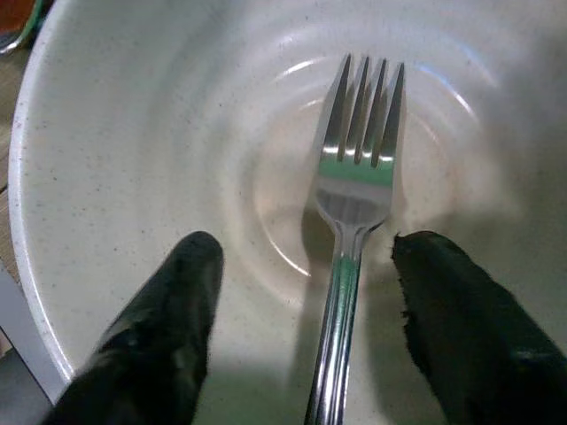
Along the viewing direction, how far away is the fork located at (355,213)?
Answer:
11 cm.
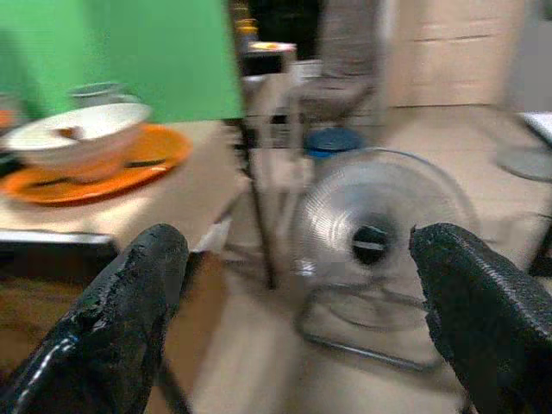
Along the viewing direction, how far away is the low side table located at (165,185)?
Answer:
42 cm.
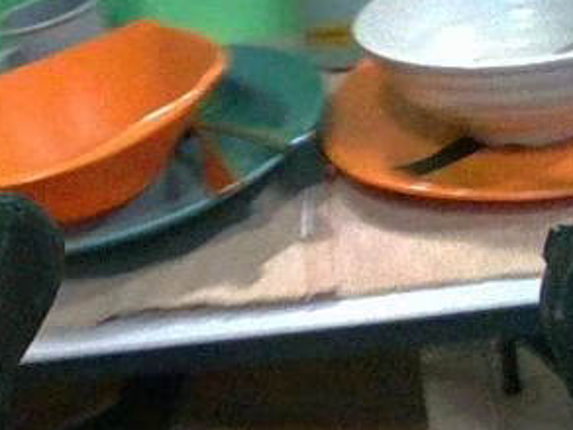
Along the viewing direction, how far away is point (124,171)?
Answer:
38 cm.
